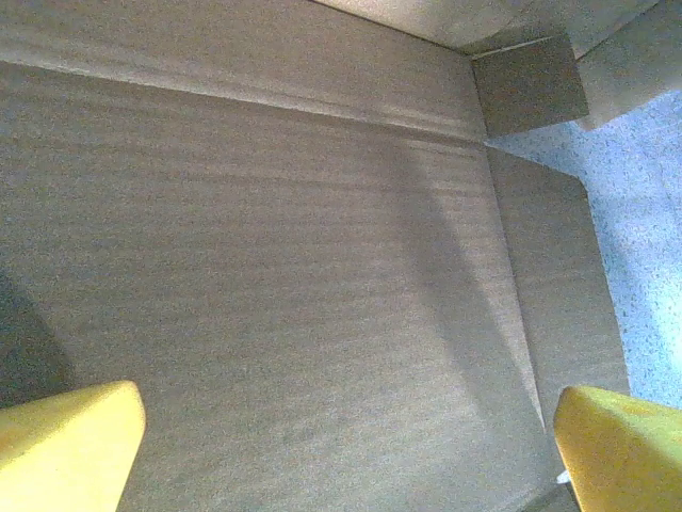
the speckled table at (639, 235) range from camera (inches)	11.4
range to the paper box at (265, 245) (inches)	5.1
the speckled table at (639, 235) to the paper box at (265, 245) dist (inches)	11.2
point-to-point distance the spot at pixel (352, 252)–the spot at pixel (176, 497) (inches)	3.5
